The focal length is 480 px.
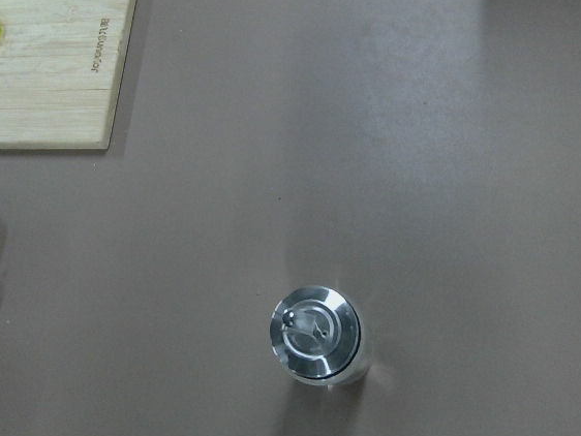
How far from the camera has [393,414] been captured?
15.83 inches

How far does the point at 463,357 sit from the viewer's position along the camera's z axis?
0.405 m

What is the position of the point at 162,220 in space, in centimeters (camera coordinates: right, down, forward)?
(-12.9, 0.3, 48.7)

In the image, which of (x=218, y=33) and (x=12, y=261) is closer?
(x=12, y=261)

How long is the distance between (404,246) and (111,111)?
0.342 m

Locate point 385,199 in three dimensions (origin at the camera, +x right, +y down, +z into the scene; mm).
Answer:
(90, -17, 454)

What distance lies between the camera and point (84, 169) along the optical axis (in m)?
0.519

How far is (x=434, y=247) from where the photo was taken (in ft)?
1.423

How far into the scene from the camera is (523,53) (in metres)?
0.470

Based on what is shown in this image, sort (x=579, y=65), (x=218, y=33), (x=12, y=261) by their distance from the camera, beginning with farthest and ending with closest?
(x=218, y=33) > (x=12, y=261) > (x=579, y=65)

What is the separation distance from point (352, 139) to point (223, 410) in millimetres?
282

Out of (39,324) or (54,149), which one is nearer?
(39,324)

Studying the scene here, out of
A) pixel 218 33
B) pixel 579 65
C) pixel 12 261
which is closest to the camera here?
pixel 579 65

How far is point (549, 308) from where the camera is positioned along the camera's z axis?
1.325 feet

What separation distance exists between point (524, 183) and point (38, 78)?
52.6 centimetres

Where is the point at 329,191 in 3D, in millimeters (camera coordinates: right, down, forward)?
(38, -26, 465)

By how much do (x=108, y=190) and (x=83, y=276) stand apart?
9.2 centimetres

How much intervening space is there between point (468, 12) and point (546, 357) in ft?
1.132

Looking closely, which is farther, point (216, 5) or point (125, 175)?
point (216, 5)

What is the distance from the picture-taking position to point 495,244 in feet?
1.396

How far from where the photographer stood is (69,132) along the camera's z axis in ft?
1.695

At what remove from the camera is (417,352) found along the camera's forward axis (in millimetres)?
412

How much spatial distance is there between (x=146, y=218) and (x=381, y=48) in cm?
30.1
